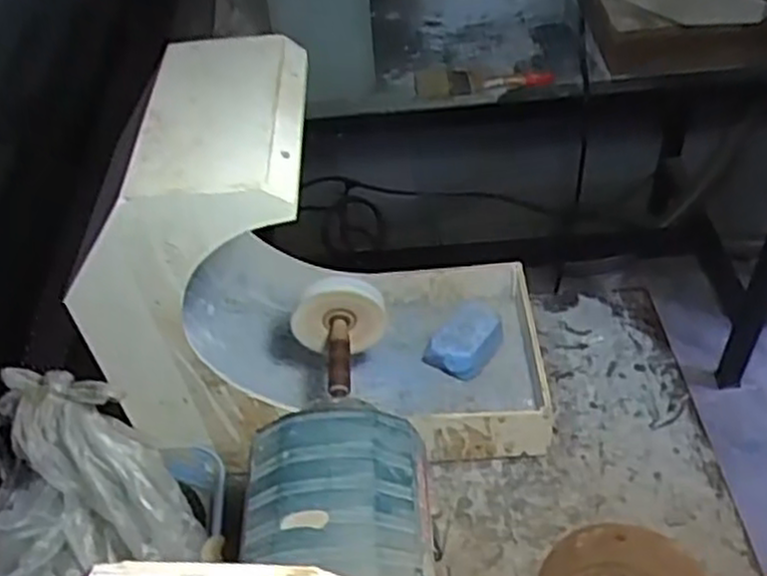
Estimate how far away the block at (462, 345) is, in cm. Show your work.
Edges: (492, 308), (443, 371)
Actual span ≈ 8.0 cm
Apparent span = √((492 − 443)² + (371 − 308)²) = 80 px
Focal length ≈ 780 px
Distance from the camera = focal length × actual span ÷ apparent span = 780 × 8.0 ÷ 80 = 78.0 cm
